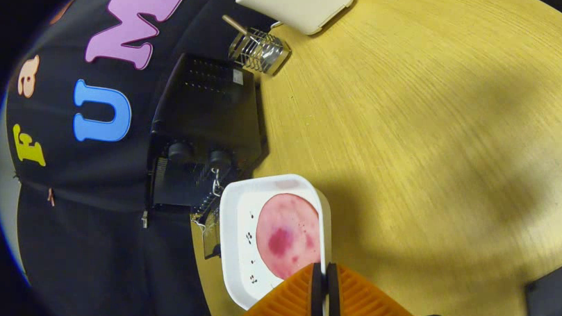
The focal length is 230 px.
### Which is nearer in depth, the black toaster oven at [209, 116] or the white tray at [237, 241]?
The white tray is nearer the lens.

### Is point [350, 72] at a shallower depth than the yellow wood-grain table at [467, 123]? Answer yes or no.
No

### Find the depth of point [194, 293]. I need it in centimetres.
81.7 cm from the camera.

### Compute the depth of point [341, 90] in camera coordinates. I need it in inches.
10.4 in from the camera.

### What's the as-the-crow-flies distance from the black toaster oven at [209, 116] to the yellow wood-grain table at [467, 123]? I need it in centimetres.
Somewhere around 33.6 cm.

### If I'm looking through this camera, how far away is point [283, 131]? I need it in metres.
Roughly 0.364 m from the viewpoint.

